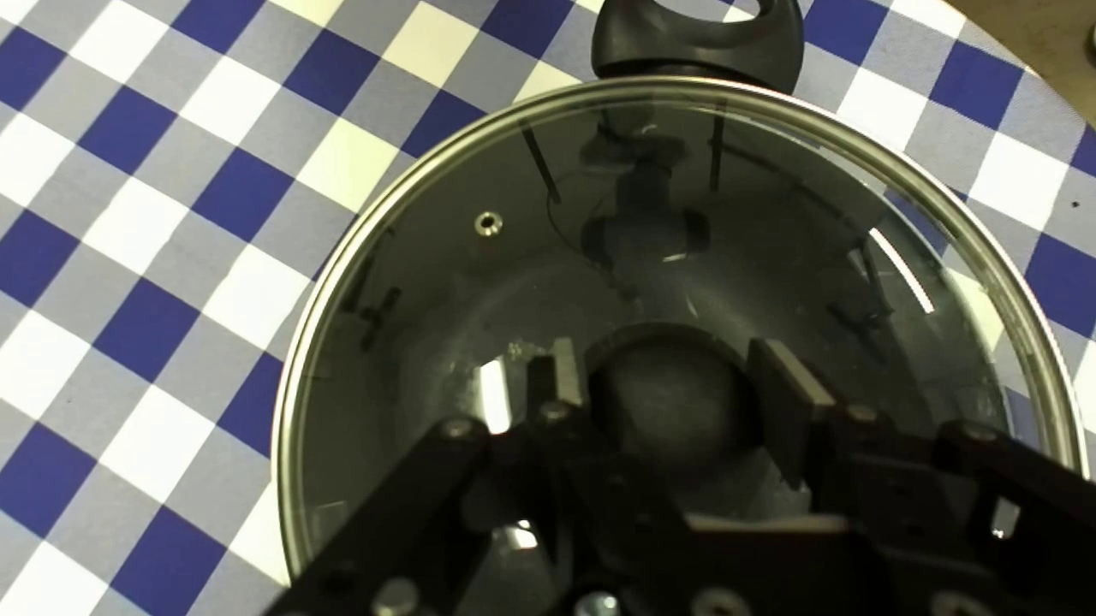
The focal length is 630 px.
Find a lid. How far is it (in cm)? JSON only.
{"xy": [671, 208], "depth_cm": 22.5}
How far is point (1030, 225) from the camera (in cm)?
33.7
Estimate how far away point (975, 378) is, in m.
0.20
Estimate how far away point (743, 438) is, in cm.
15.2
